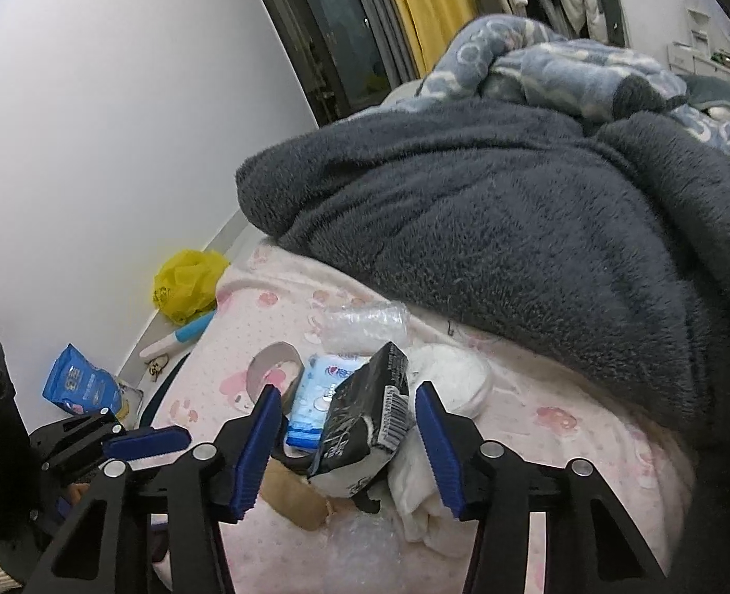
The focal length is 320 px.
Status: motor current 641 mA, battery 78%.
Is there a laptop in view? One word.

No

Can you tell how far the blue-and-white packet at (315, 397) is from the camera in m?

~0.201 m.

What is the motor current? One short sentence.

The motor current is 641 mA.

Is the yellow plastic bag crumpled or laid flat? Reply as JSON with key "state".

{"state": "crumpled"}

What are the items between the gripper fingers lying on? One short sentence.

They are lying on a pale pink patterned sheet.

